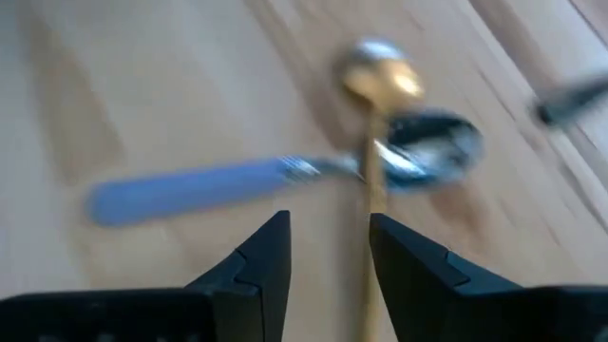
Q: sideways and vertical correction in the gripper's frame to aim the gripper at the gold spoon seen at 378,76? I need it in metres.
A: Go 0.020 metres right and 0.047 metres up.
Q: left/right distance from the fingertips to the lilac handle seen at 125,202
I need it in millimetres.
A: 92 millimetres left, approximately.
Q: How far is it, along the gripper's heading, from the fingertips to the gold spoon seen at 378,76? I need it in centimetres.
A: About 4.9 centimetres.
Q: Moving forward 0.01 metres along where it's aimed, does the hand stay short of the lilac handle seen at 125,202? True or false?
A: true
